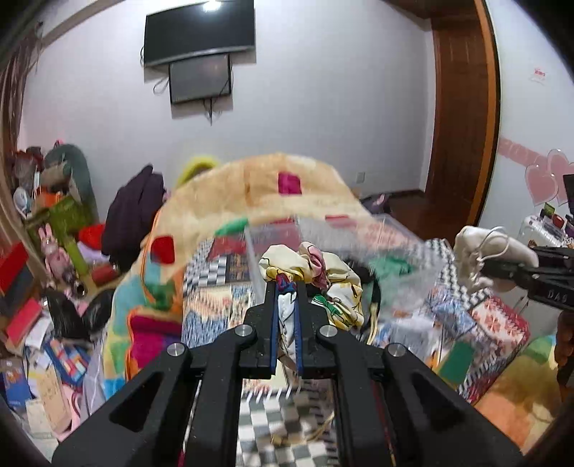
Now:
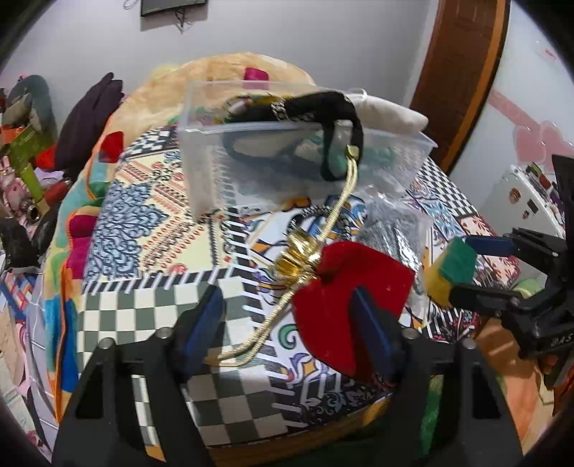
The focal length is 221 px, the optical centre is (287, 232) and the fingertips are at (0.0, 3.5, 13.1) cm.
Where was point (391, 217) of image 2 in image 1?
[406, 340]
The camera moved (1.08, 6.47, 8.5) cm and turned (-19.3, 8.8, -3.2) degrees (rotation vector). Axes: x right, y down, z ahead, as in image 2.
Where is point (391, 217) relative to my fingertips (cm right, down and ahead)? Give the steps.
In image 1: (406, 340)
Lens distortion: too large to triangulate
Depth by eye: about 15.6 cm
Right of the camera: about 8.0 cm
Down from the camera: about -1.1 cm
Offset = (right, down, depth) - fingertips = (8.0, -1.1, 15.6) - (0.0, 3.5, 13.1) = (8.0, -4.6, 2.5) cm
Between the fingers? no
